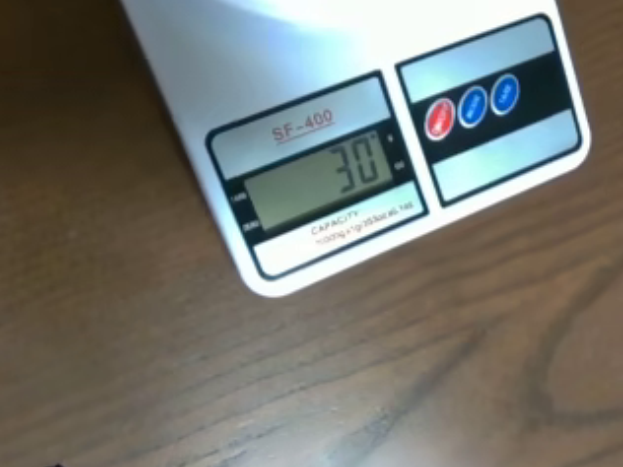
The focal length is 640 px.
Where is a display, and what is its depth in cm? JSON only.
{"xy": [344, 170], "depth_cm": 23.0}
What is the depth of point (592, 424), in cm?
28.2
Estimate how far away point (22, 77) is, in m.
0.217
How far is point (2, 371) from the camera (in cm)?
21.9
